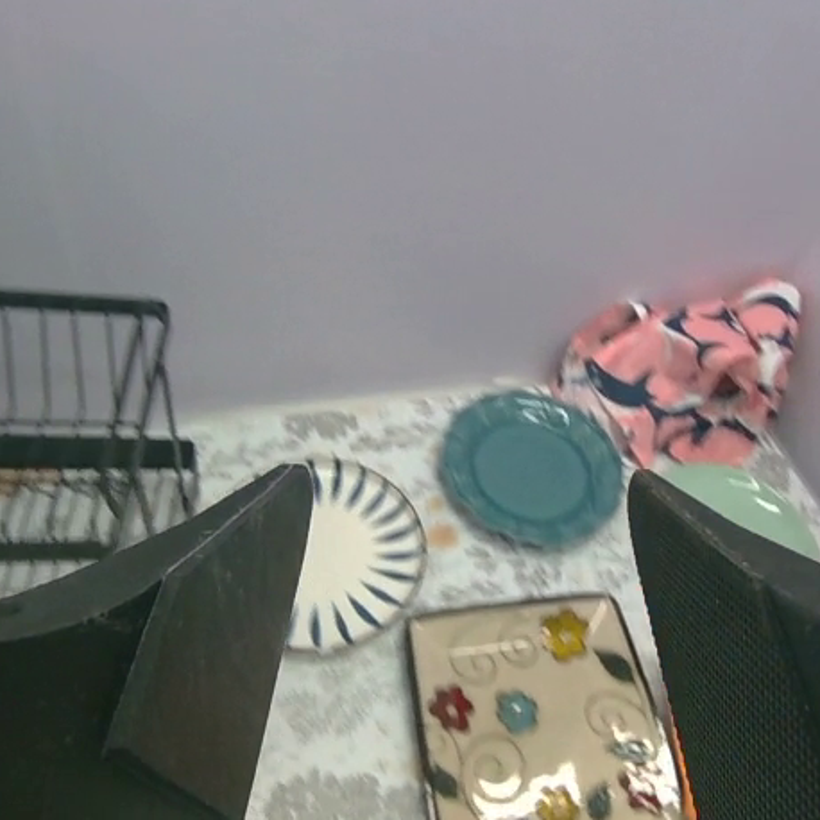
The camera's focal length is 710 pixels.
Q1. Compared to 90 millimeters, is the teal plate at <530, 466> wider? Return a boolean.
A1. True

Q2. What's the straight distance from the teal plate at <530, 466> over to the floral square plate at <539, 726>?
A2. About 274 millimeters.

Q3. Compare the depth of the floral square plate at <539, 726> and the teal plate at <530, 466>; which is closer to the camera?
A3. The floral square plate.

